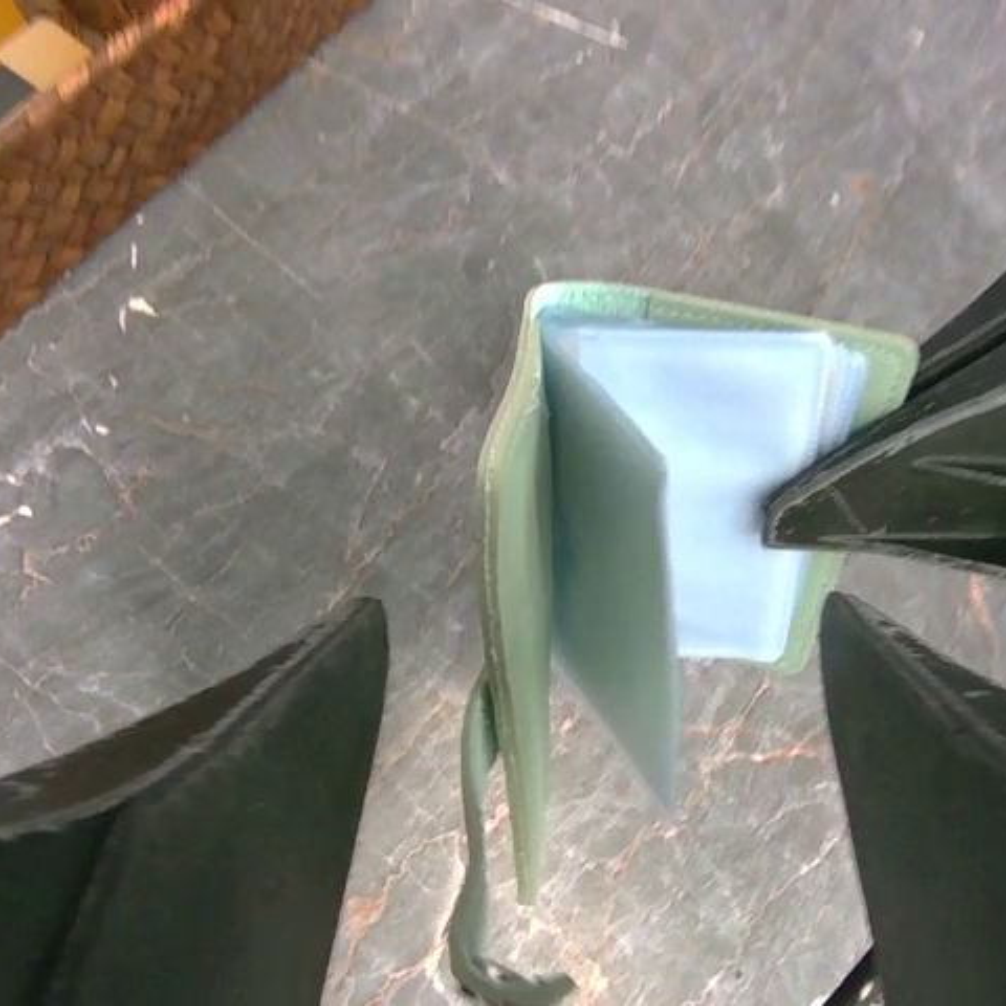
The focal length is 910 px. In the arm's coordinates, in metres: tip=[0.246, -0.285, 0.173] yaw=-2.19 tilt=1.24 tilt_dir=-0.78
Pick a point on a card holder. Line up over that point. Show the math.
Card holder: pixel (682, 397)
Going straight down, the gripper lands at: (388, 708)
Offset right in the picture ≈ 0.025 m
Offset up in the picture ≈ 0.051 m
Picture right, in the arm's axes = (cos(yaw), sin(yaw)) = (cos(-2.19), sin(-2.19)) = (-0.580, -0.814)
Picture up, in the arm's axes = (-sin(yaw), cos(yaw)) = (0.814, -0.580)
Move = offset right × picture right + offset up × picture up = 0.025 × (-0.580, -0.814) + 0.051 × (0.814, -0.580) = (0.027, -0.050) m
Target = tip + move = (0.246, -0.285) + (0.027, -0.050) = (0.273, -0.335) m
Distance to move = √(0.027² + (-0.050)²) = 0.057 m
Lined up already (within 0.02 m)? 0.057 ≥ 0.02, so no
